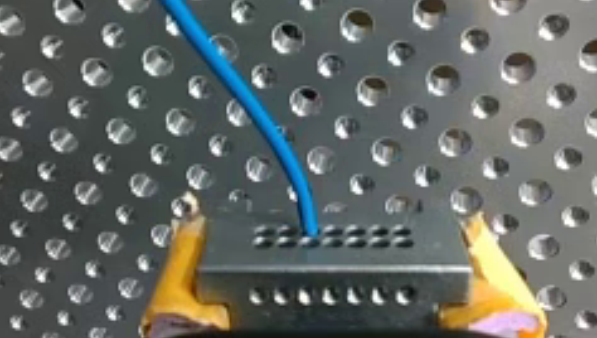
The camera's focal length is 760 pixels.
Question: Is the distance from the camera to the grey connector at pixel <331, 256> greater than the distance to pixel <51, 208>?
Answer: no

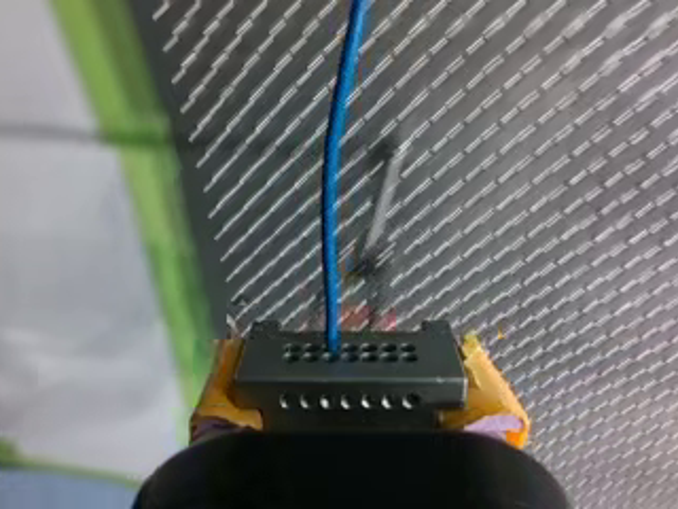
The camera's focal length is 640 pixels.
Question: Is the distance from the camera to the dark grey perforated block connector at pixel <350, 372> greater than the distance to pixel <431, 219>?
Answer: no

